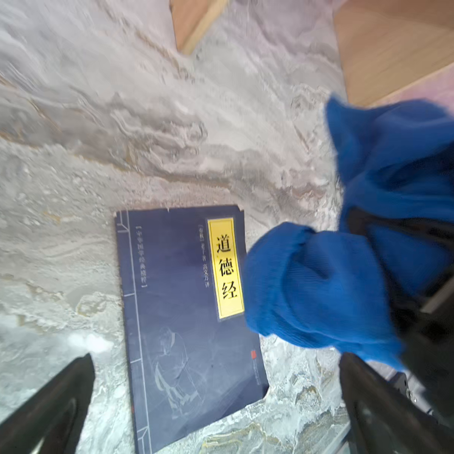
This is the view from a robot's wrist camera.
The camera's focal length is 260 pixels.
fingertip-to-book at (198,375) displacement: 1.8 cm left; 14.2 cm down; 9.2 cm forward.
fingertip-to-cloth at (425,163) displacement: 11.4 cm right; 5.3 cm up; 7.6 cm forward.
